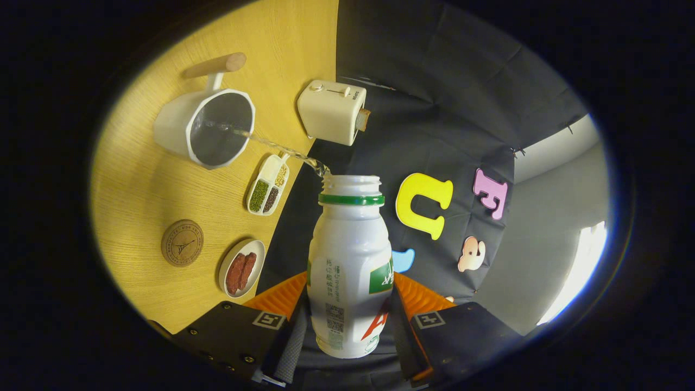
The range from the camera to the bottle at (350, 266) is 8.9 centimeters.
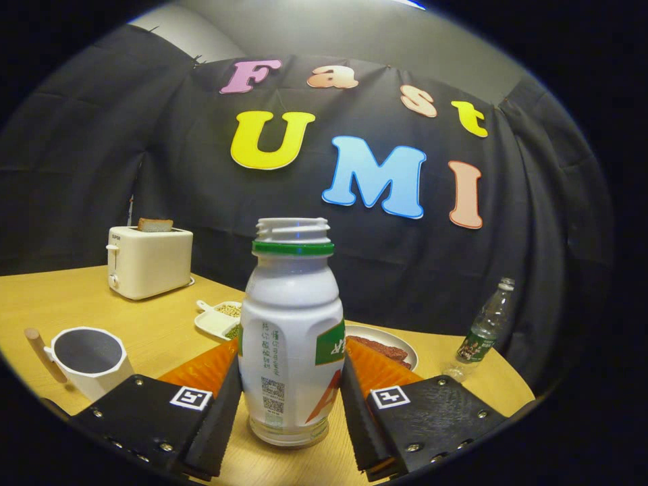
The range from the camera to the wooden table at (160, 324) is 28.5 centimeters.
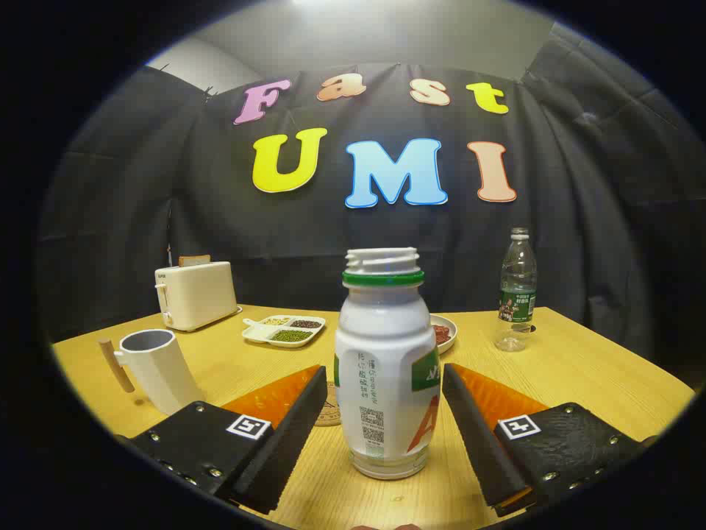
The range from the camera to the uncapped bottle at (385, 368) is 10.0 centimeters.
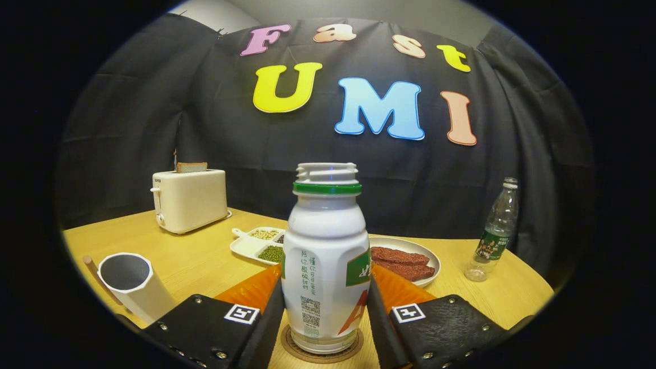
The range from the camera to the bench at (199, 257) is 26.0 centimeters.
